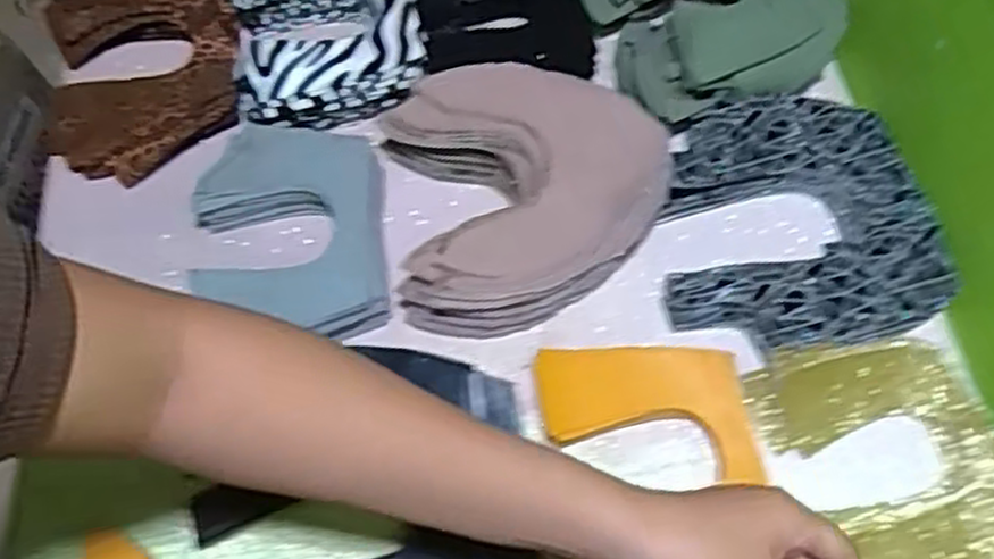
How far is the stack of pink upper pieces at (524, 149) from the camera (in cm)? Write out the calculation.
Endpoints: (381, 148), (669, 148)
Physical size ≈ 19.8 cm
Size in pixels = 669 - 381 = 288 px
Focal length ≈ 890 px
Distance = focal length × physical size / size in pixels = 890 × 19.8 / 288 = 61.2 cm
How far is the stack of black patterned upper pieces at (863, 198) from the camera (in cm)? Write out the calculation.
Endpoints: (662, 219), (939, 221)
Physical size ≈ 19.3 cm
Size in pixels = √((939 - 662)² + (221 - 219)²) = 277 px
Distance = focal length × physical size / size in pixels = 890 × 19.3 / 277 = 62.0 cm
